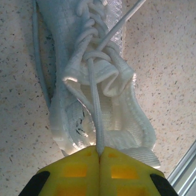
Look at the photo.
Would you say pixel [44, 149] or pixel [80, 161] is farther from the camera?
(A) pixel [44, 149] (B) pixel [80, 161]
A
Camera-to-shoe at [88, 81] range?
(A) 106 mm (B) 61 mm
A
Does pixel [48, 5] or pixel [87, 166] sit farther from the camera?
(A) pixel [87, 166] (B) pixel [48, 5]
B
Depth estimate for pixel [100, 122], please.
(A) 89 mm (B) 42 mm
A
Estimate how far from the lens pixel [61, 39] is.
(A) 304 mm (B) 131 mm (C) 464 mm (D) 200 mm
B
